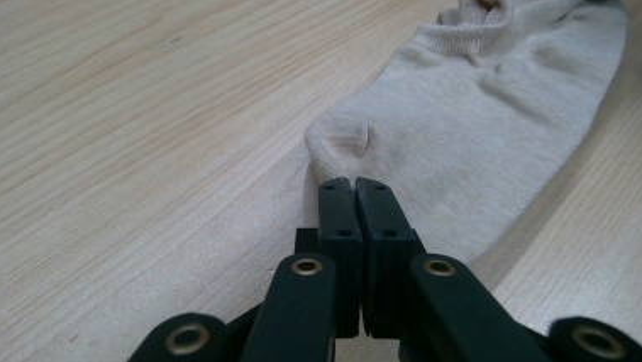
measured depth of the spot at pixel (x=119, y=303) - 124 millimetres
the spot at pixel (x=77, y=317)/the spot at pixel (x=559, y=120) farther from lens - the spot at pixel (x=559, y=120)
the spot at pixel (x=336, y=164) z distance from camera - 131 millimetres
